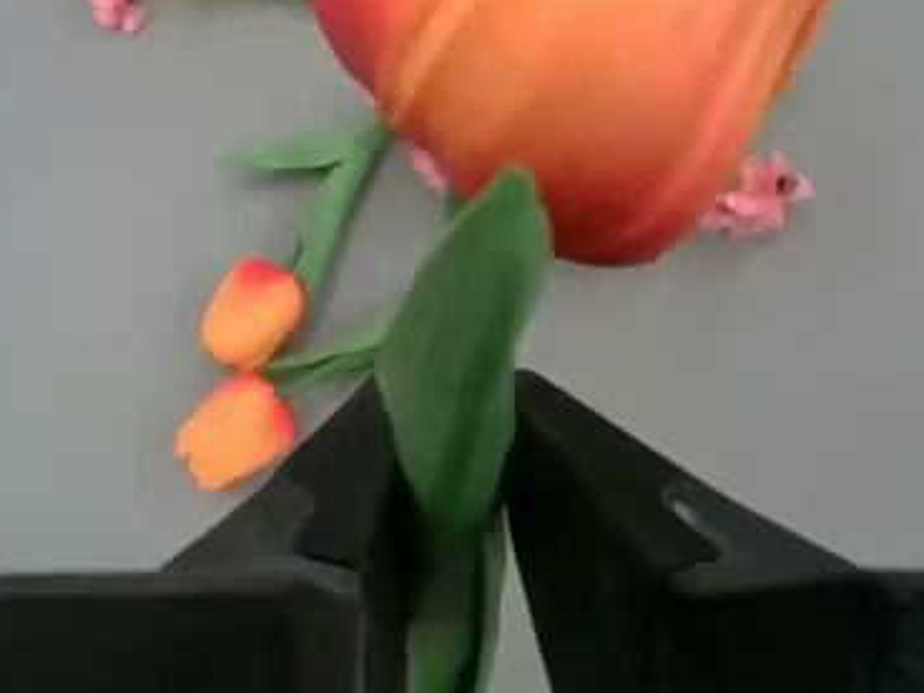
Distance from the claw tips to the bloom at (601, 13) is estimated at 54 mm.
